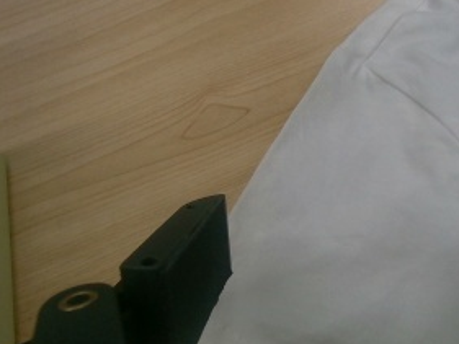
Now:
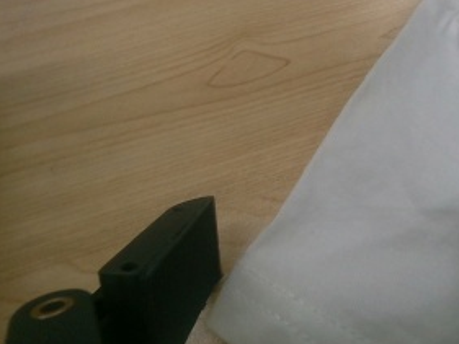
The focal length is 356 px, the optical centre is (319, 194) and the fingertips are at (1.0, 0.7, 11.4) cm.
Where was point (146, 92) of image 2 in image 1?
[131, 149]
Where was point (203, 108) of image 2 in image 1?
[179, 158]
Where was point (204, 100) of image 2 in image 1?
[180, 151]
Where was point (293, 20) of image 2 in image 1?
[251, 72]
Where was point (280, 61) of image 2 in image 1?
[241, 110]
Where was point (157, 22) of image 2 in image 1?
[138, 86]
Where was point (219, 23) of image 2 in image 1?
[189, 82]
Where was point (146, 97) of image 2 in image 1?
[132, 153]
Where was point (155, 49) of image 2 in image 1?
[138, 111]
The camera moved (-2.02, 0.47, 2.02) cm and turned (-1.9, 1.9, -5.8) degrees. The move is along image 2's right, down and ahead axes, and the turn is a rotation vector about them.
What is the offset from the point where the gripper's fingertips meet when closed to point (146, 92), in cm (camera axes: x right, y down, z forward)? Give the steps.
In image 1: (131, 149)
Lens distortion: small
Without the rotation = (131, 149) rotated by (1.9, -1.9, 5.8) degrees = (121, 116)
Shift in x = 121 − 146 = -25 px
Pixels from centre = 121 − 319 = -198 px
Depth = (focal length × move right − pixels from centre × move ahead) ÷ shift = (356 × (-2.02) − (-198) × 2.02) ÷ (-25) = (-719.12 − (-399.96)) ÷ (-25) = -319.16 ÷ (-25) = 12.8 cm
Right of the camera = (x − centre x) × depth ÷ focal length = (146 − 319) × 12.8 ÷ 356 = -6.2 cm
Down from the camera = (y − centre y) × depth ÷ focal length = (92 − 194) × 12.8 ÷ 356 = -3.7 cm
From the fingertips = (right, down, depth) − fingertips = (-6.2, -3.7, 12.8) − (1.0, 0.7, 11.4) = (-7.2, -4.4, 1.4) cm
Between the fingers? no
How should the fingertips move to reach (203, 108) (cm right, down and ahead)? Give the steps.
In image 1: (179, 158)
Lens distortion: small
Without the rotation = (179, 158) rotated by (1.9, -1.9, 5.8) degrees = (170, 131)
Shift in x = 170 − 203 = -33 px
Pixels from centre = 170 − 319 = -149 px
Depth = (focal length × move right − pixels from centre × move ahead) ÷ shift = (356 × (-2.02) − (-149) × 2.02) ÷ (-33) = (-719.12 − (-300.98)) ÷ (-33) = -418.14 ÷ (-33) = 12.7 cm
Right of the camera = (x − centre x) × depth ÷ focal length = (203 − 319) × 12.7 ÷ 356 = -4.1 cm
Down from the camera = (y − centre y) × depth ÷ focal length = (108 − 194) × 12.7 ÷ 356 = -3.1 cm
From the fingertips = (right, down, depth) − fingertips = (-4.1, -3.1, 12.7) − (1.0, 0.7, 11.4) = (-5.1, -3.8, 1.3) cm
Between the fingers? no
